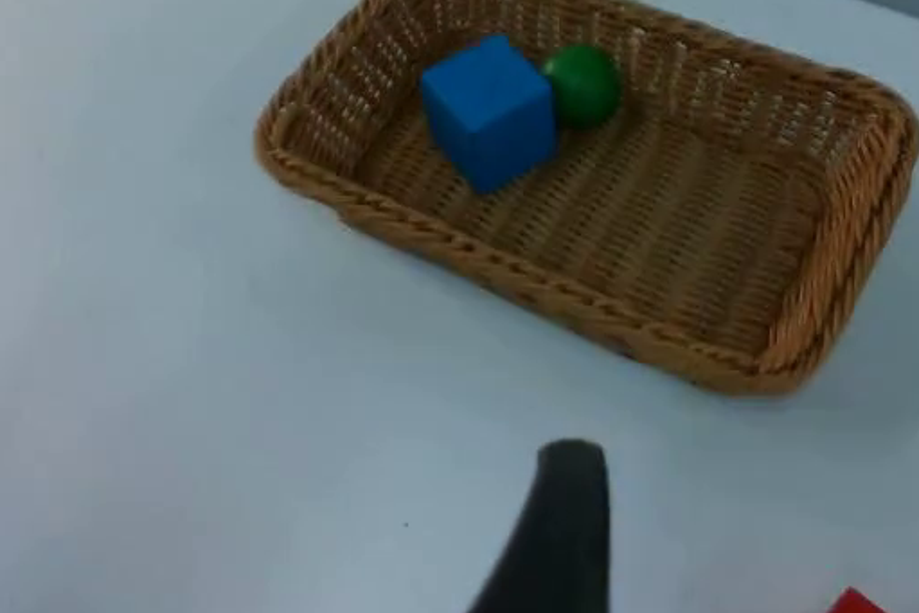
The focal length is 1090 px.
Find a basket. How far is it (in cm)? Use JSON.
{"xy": [556, 281], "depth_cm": 48.3}
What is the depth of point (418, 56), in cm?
62.5
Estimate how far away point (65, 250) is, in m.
0.585
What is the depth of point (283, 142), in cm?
53.8
